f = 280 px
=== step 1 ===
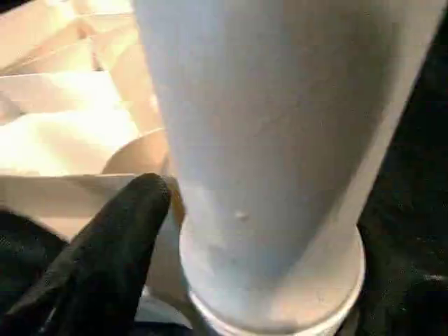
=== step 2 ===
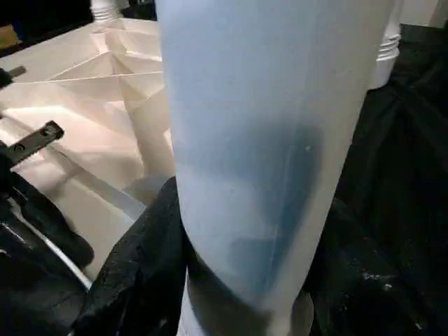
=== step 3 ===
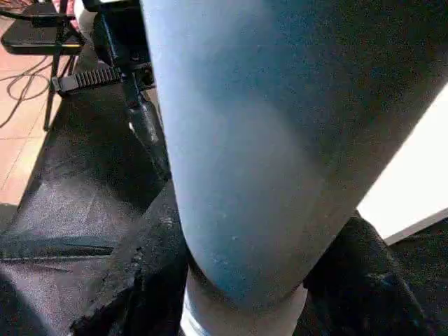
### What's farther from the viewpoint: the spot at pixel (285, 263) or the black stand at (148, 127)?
the black stand at (148, 127)

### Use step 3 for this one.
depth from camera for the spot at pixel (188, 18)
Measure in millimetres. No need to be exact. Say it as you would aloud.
thirty-nine millimetres

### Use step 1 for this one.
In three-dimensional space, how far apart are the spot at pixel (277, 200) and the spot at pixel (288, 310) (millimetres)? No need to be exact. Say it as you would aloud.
forty millimetres

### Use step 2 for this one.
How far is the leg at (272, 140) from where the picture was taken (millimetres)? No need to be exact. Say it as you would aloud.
forty-nine millimetres

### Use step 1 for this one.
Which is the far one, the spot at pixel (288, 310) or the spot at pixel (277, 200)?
the spot at pixel (288, 310)

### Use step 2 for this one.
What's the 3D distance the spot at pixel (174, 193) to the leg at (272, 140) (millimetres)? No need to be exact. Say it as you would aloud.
thirty-eight millimetres

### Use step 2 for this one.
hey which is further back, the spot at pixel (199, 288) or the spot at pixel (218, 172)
the spot at pixel (199, 288)

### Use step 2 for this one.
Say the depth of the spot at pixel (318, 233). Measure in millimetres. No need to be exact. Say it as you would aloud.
sixty-six millimetres

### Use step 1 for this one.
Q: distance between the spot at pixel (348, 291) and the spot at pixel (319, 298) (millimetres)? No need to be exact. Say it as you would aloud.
eight millimetres

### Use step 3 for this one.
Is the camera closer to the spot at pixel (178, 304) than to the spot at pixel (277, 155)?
no

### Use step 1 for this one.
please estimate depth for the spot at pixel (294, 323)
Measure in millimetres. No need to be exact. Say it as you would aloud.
seventy-five millimetres

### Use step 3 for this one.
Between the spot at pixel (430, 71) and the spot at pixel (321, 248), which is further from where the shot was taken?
the spot at pixel (321, 248)

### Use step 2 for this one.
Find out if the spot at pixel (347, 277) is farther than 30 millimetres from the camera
yes

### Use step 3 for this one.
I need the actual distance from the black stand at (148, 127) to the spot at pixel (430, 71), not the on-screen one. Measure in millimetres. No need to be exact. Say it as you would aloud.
one hundred ninety-three millimetres

